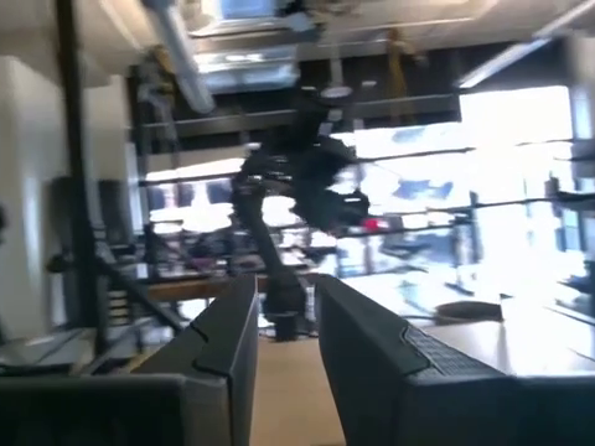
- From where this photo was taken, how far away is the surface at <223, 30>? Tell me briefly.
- Looks like 3.32 metres.
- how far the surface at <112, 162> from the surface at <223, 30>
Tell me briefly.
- roughly 1.93 metres
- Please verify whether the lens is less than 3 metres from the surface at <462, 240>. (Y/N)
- N
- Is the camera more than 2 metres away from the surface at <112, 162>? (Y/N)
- Y
